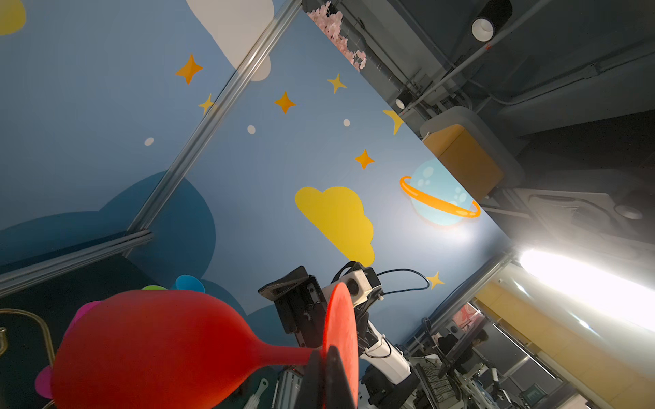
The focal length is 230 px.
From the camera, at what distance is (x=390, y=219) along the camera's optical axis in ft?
2.621

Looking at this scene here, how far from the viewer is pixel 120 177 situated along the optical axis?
57.2 centimetres

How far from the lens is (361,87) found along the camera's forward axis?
0.702 meters

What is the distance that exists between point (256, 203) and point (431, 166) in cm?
59.7

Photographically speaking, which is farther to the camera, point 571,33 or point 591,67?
point 571,33

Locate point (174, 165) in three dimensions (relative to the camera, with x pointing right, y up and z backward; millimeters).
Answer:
(-471, 168, -725)

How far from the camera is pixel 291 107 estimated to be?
713 millimetres

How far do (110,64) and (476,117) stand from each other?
2.668 m

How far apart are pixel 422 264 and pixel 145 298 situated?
851 mm

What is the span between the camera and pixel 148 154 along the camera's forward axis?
59.8 centimetres

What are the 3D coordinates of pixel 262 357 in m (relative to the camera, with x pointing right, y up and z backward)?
(-0.036, -0.075, -0.136)

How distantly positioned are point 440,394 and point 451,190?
66.6cm

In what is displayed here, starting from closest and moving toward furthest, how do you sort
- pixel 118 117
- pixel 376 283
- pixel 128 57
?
pixel 376 283
pixel 128 57
pixel 118 117

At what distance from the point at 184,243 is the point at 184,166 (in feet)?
0.818

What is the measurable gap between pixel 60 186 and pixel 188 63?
1.119ft

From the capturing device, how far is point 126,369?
0.359 feet

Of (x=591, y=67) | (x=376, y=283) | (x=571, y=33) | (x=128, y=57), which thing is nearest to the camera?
(x=376, y=283)

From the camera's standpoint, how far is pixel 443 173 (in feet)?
2.513

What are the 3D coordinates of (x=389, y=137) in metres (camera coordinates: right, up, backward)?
(0.213, 0.255, -0.737)

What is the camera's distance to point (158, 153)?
628mm

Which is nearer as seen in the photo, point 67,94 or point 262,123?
point 67,94

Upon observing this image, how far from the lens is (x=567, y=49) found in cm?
189.6
